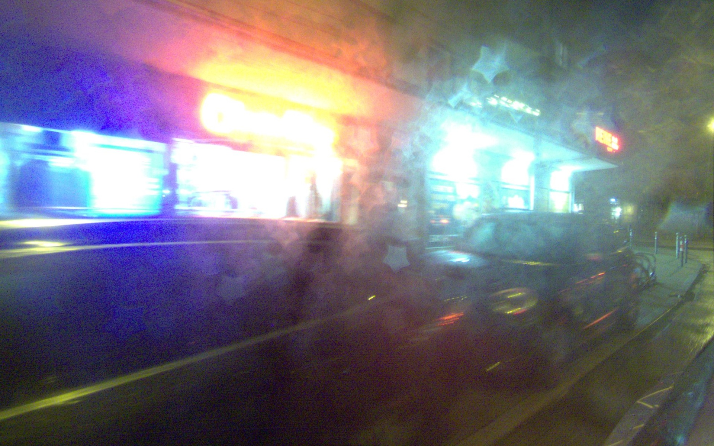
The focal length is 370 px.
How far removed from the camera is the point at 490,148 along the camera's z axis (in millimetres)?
12282

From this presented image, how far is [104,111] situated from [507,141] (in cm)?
1025

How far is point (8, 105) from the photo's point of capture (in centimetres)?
483

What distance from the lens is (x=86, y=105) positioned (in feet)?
17.6

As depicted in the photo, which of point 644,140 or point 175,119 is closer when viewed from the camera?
point 175,119

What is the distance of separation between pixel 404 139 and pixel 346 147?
6.63 ft

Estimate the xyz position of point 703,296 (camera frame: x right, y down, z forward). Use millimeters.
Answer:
(6977, 1490, 7336)

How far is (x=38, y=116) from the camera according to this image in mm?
5015

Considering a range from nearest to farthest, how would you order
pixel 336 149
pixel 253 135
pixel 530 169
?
pixel 253 135
pixel 336 149
pixel 530 169

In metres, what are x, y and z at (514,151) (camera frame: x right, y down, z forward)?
(5.61, -2.25, 12.77)

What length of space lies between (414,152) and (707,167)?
42342 mm

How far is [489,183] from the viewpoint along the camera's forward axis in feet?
41.0

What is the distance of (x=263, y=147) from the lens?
762 cm

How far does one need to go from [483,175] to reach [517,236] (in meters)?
7.29

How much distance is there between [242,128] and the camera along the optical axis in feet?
22.3

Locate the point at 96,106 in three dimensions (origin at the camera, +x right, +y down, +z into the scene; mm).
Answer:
(-3786, -1608, 5474)

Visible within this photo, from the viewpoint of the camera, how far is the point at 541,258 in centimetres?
385

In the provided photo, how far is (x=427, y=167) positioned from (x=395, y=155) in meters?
1.27

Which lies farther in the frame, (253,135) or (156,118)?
(253,135)

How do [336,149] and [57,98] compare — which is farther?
[336,149]

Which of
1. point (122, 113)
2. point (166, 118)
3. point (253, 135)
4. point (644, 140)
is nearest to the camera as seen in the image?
point (122, 113)

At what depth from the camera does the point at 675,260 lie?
12609 millimetres

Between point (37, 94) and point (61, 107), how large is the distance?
11.2 inches
